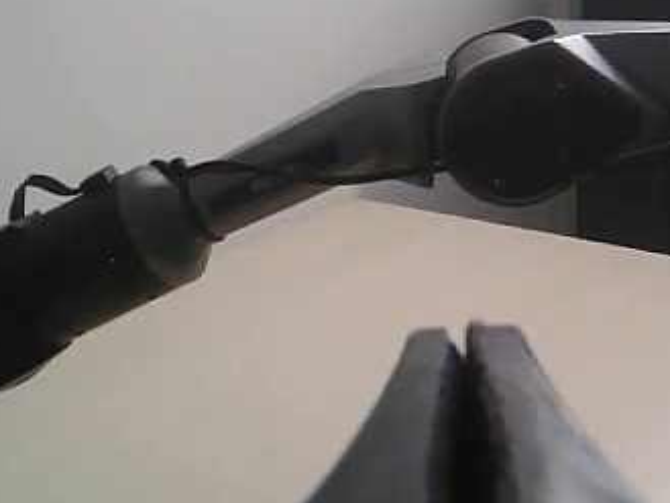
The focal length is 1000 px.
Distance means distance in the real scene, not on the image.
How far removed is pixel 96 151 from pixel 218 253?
19.7 cm

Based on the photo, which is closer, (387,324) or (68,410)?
(68,410)

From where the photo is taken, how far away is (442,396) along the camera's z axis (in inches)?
3.90

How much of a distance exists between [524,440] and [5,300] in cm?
35.2

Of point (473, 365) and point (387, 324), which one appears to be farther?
point (387, 324)

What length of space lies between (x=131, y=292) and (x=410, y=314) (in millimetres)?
481

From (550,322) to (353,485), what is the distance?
2.584 feet

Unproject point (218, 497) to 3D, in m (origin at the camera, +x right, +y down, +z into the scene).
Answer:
(-0.068, 0.146, 0.642)

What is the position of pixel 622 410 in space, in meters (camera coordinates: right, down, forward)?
(0.201, 0.111, 0.702)

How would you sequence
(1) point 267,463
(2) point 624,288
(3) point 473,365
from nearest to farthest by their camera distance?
(3) point 473,365, (1) point 267,463, (2) point 624,288

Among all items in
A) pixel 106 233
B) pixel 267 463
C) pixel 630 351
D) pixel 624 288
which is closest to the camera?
pixel 106 233

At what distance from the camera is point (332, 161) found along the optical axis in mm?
427

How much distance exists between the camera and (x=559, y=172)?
398 millimetres

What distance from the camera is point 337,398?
74.8 cm

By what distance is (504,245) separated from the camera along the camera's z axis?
1039mm

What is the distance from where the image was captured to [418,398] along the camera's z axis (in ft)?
0.324

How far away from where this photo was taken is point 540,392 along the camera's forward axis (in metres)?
0.098

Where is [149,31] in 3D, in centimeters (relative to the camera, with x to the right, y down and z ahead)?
(-16.8, -20.1, 92.3)

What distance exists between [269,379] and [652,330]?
0.313 m

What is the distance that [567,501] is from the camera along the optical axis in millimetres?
80

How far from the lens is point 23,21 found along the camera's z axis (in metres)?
0.829

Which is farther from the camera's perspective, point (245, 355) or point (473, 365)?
point (245, 355)

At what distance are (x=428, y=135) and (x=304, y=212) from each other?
740 millimetres
